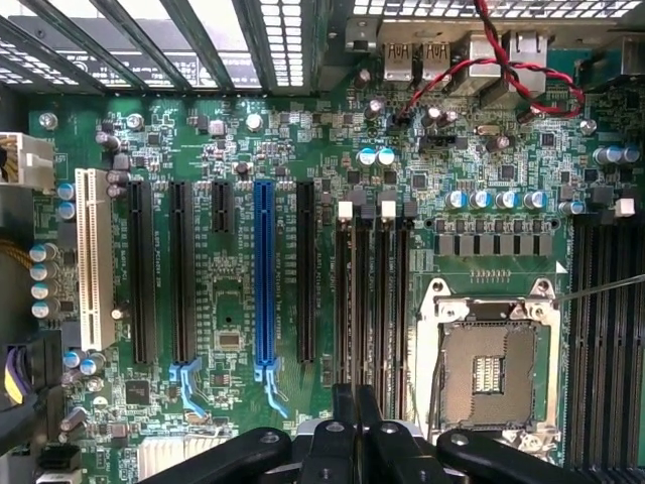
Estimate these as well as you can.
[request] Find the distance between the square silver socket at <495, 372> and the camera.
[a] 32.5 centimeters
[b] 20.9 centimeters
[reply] [b] 20.9 centimeters
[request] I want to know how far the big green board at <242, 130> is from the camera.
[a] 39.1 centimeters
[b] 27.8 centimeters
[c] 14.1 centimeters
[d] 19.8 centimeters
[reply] [d] 19.8 centimeters
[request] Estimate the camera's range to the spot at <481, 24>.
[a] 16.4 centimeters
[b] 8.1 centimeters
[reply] [a] 16.4 centimeters
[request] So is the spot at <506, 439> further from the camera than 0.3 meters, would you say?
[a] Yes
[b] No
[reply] [b] No
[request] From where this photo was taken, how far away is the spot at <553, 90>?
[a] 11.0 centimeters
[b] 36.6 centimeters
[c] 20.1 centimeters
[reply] [c] 20.1 centimeters
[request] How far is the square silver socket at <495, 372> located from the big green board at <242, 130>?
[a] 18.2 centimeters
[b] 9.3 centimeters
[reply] [a] 18.2 centimeters
